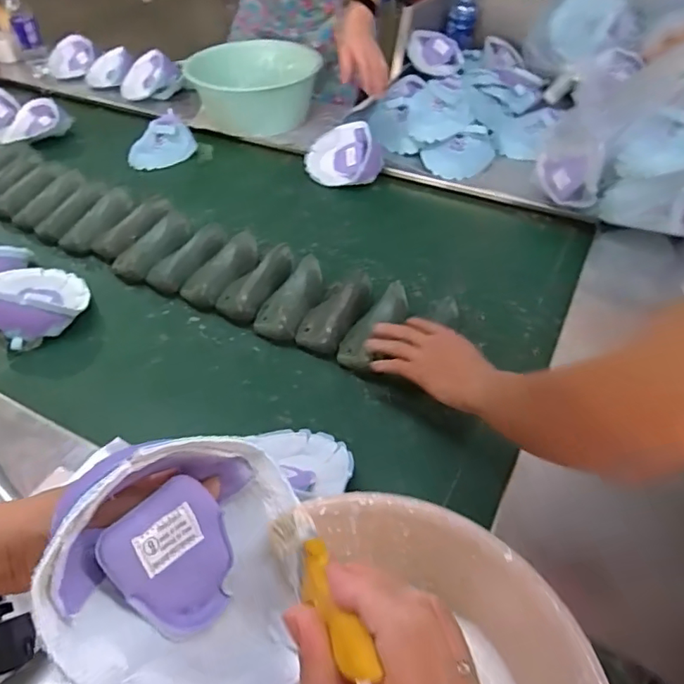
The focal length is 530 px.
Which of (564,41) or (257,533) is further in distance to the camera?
(564,41)

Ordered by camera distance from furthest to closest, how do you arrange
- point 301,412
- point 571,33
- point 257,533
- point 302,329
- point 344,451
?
1. point 571,33
2. point 302,329
3. point 301,412
4. point 344,451
5. point 257,533

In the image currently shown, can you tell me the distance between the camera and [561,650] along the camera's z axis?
1.211 ft

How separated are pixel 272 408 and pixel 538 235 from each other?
1.972 ft

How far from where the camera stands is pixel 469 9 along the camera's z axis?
4.758 feet

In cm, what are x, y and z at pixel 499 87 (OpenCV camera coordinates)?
(36.7, -59.3, 124.2)

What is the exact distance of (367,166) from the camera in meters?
1.094

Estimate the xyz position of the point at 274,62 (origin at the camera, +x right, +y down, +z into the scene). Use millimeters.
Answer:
(-172, -715, 1365)

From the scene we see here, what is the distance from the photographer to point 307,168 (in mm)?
1164

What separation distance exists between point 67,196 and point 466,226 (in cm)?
76.4

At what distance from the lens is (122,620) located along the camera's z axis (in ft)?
0.905

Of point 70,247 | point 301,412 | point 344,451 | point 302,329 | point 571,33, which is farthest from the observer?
point 571,33

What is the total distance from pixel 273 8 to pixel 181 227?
0.952m

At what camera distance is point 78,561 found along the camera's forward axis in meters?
0.280

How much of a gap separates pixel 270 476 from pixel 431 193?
89.6 cm

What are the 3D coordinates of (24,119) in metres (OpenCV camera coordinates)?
(-0.772, -0.541, 1.293)

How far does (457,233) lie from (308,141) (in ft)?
1.527

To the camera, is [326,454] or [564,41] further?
[564,41]

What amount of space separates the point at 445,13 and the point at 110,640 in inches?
64.84

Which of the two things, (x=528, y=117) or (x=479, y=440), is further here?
(x=528, y=117)

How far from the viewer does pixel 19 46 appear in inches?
62.88

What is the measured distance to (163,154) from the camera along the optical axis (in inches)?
47.79

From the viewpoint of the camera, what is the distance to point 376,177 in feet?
3.716
